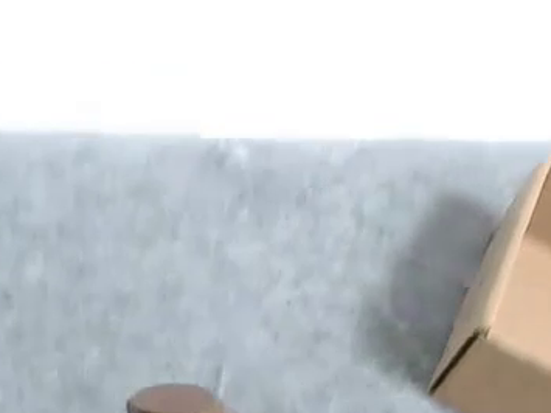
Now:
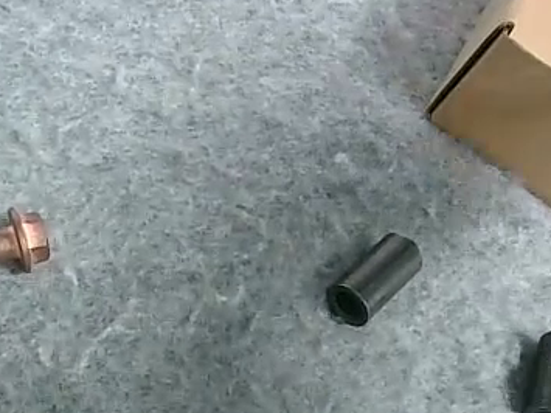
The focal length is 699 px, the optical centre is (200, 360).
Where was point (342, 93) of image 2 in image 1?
[351, 384]
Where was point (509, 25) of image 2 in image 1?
[484, 330]
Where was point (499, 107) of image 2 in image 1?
[491, 391]
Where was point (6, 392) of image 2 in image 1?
out of view
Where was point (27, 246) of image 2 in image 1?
out of view
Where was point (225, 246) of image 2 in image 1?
out of view
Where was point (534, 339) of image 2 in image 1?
out of view
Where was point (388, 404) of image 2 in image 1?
out of view
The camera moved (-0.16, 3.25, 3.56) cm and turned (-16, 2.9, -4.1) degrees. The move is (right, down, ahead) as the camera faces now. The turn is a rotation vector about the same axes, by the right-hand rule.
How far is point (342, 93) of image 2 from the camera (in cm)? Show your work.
Same point in image 1: (351, 384)
Lens distortion: small
With the camera's turn undone = (351, 384) rotated by (16, -2.9, 4.1) degrees = (323, 196)
Shift in y = 196 - 93 = 103 px
Pixels from centre = 196 - 360 = -164 px
Depth = (focal length * move down - pixels from centre * move ahead) / shift = (699 * 3.25 - (-164) * 3.56) / 103 = (2271.75 - (-583.84)) / 103 = 2855.59 / 103 = 27.7 cm
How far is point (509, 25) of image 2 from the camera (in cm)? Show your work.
Same point in image 1: (484, 330)
Lens distortion: small
With the camera's turn undone = (484, 330) rotated by (16, -2.9, 4.1) degrees = (465, 150)
Shift in y = 150 - 25 = 125 px
Pixels from centre = 150 - 360 = -210 px
Depth = (focal length * move down - pixels from centre * move ahead) / shift = (699 * 3.25 - (-210) * 3.56) / 125 = (2271.75 - (-747.6)) / 125 = 3019.35 / 125 = 24.2 cm
